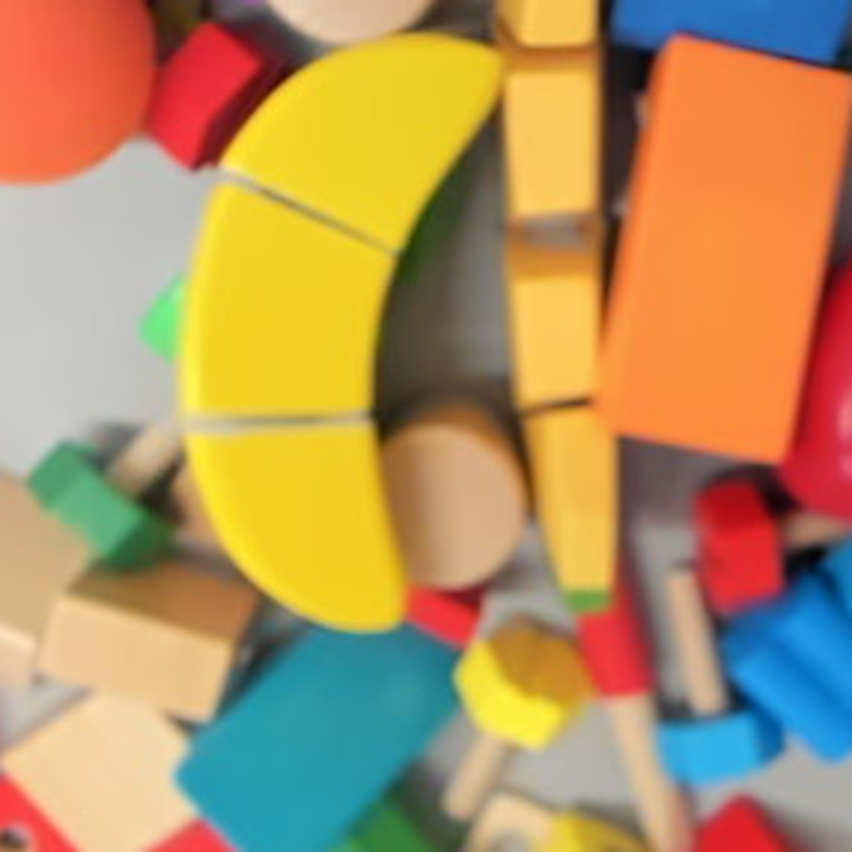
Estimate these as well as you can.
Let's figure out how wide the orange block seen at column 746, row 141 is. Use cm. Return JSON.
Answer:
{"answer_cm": 4.7}
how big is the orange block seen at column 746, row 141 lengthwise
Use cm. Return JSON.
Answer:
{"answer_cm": 9.0}
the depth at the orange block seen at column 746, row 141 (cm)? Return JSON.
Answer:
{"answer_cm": 34.3}
